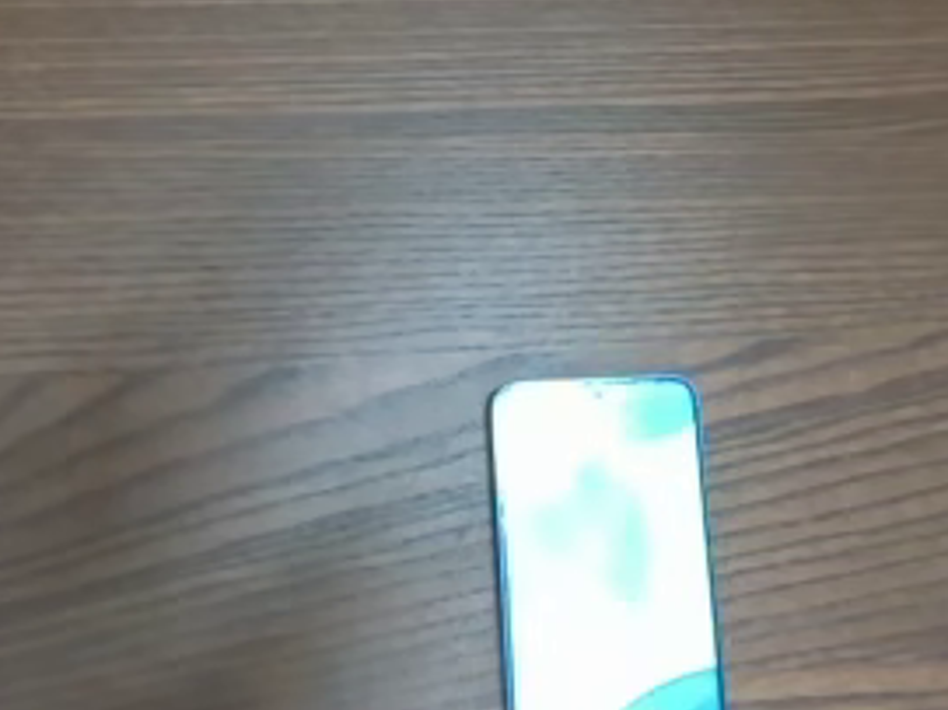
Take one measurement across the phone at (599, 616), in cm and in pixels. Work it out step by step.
True span ≈ 7.4 cm
Endpoints: (501, 623), (713, 608)
Apparent span = √((713 − 501)² + (623 − 608)²) = 213 px
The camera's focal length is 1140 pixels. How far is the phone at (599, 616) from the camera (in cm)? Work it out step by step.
Depth = focal length × true span ÷ apparent span = 1140 × 7.4 ÷ 213 = 39.6 cm
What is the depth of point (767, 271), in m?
0.43
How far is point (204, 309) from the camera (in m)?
0.39
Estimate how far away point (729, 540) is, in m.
0.41
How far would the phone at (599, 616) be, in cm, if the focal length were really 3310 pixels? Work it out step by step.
Depth = focal length × true span ÷ apparent span = 3310 × 7.4 ÷ 213 = 115.0 cm
